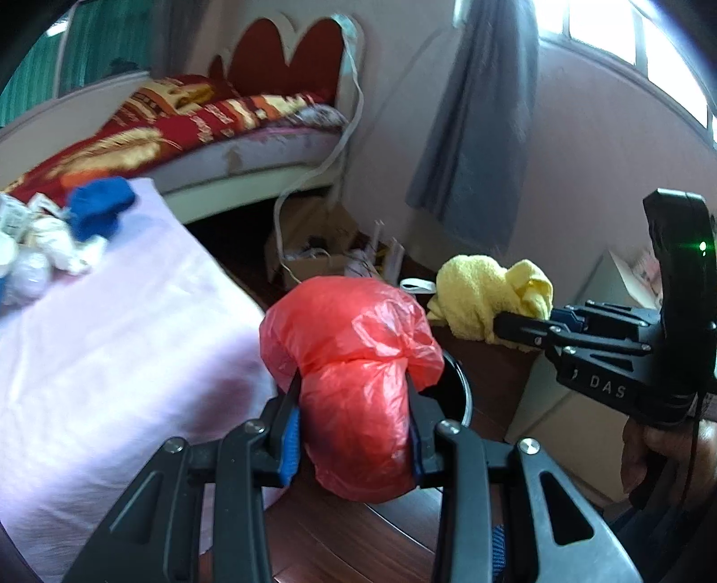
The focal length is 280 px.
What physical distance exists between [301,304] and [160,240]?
20.3 cm

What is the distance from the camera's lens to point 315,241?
100.6 centimetres

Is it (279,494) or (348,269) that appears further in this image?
(348,269)

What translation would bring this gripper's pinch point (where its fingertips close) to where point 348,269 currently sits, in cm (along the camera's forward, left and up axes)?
(79.2, 0.7, 15.7)

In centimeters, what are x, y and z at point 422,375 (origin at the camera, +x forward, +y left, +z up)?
(11.5, -3.2, -3.0)

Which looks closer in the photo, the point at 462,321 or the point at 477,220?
the point at 462,321

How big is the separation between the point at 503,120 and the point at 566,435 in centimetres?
68.8

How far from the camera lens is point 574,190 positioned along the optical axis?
1.620 feet

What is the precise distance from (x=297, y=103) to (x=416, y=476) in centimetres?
90.2

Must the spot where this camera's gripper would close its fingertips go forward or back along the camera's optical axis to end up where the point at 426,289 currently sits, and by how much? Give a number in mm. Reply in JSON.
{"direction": "forward", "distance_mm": 63}

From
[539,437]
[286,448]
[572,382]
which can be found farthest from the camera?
[539,437]

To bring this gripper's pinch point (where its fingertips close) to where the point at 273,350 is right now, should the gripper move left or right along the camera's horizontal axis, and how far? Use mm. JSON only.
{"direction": "left", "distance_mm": 34}

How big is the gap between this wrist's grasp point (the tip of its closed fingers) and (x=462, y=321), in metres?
0.091

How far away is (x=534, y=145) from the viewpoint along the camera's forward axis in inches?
20.33

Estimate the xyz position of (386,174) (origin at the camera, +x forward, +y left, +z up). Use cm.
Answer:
(87.1, -12.5, 45.4)

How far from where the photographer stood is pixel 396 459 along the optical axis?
76 mm

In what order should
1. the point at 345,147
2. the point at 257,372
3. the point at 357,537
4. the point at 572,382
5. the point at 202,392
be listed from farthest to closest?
the point at 345,147
the point at 357,537
the point at 257,372
the point at 202,392
the point at 572,382

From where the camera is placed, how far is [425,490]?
458 millimetres

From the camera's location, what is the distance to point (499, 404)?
63.5 cm

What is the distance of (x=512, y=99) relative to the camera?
0.380 metres

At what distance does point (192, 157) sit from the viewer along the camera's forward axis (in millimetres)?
508

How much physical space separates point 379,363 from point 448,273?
0.363 feet

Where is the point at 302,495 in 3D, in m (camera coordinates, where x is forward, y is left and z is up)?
(0.426, 0.091, -0.359)

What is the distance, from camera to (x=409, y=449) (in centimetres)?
7.7

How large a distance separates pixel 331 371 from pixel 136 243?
0.255 metres

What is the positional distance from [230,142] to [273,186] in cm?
22.4

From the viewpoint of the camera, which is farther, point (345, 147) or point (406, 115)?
point (345, 147)
